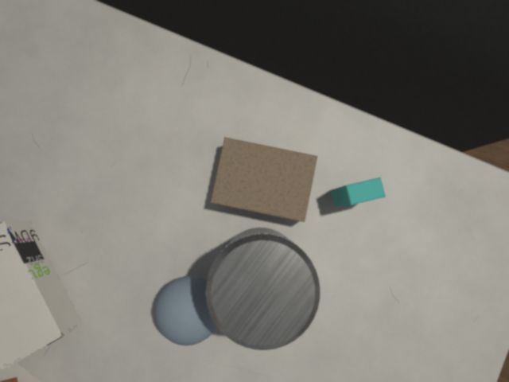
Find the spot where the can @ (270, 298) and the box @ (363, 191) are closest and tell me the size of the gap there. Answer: 0.054 meters.
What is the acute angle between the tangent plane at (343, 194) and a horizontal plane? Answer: 90°.
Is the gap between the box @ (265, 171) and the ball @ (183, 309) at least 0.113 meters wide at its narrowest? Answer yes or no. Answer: No.
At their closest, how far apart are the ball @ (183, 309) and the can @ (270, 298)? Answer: 0.005 meters.
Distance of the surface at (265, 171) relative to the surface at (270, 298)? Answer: 0.118 meters.
